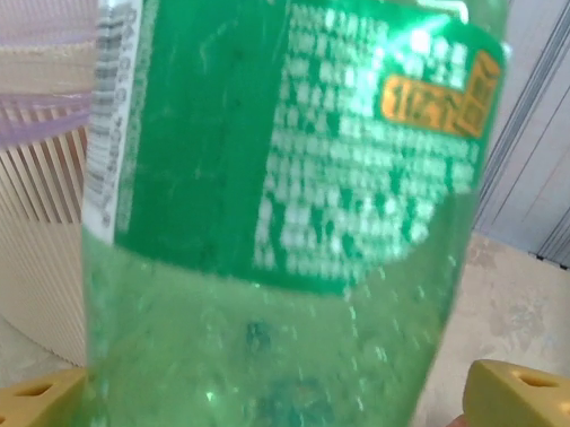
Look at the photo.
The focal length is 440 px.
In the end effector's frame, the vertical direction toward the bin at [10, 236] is down.
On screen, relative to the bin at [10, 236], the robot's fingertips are lower.
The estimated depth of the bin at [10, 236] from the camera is 26 cm.
